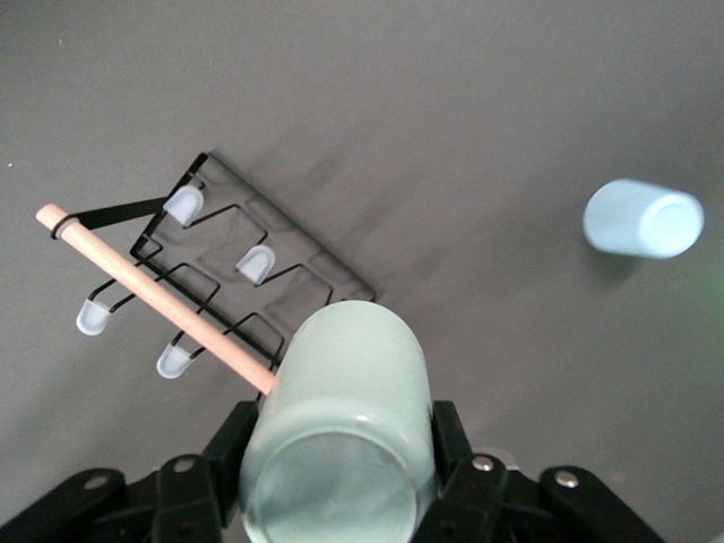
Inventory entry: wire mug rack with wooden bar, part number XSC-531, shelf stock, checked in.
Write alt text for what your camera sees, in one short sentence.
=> A robot gripper holds a pale green cup near a black wire rack, with a light blue cup off to the right.
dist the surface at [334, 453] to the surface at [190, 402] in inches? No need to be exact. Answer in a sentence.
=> Going straight from the surface at [334, 453] to the surface at [190, 402] covers 17 in.
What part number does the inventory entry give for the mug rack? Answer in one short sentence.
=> The part number given for the mug rack is XSC-531.
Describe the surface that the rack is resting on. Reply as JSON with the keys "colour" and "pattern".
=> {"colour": "grey", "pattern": "plain"}
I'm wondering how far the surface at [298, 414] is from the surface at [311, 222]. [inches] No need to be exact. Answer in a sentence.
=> A string stretched from the surface at [311, 222] to the surface at [298, 414] would measure 13 in.
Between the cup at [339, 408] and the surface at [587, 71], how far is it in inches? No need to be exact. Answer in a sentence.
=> From the surface at [587, 71] to the cup at [339, 408] it is 18 in.
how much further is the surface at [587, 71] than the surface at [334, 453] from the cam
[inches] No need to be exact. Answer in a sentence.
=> With the surface at [334, 453] set to zero depth, the surface at [587, 71] sits at 12 in.
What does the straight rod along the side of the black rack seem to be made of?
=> Light-coloured wood
